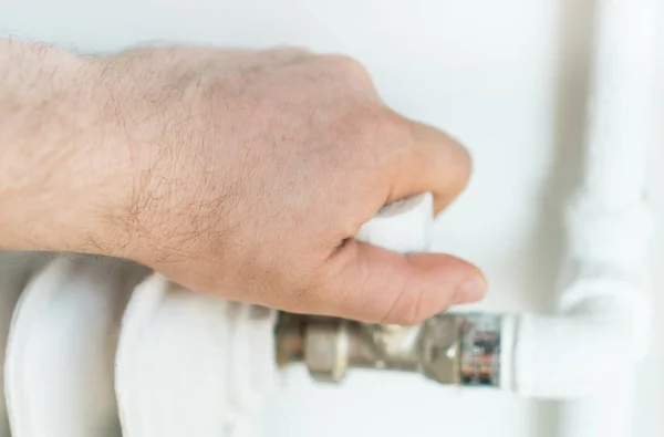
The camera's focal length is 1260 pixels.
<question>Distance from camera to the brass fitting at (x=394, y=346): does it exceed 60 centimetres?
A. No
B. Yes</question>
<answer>A</answer>
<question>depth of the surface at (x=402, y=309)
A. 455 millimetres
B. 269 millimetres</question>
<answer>A</answer>
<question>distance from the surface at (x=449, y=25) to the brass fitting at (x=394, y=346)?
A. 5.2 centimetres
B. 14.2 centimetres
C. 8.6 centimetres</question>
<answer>B</answer>
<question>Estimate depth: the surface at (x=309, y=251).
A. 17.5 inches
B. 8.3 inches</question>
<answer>A</answer>
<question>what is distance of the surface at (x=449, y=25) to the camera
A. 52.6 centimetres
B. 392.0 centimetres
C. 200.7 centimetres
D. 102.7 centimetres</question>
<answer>A</answer>
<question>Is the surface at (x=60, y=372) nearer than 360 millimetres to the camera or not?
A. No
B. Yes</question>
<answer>A</answer>
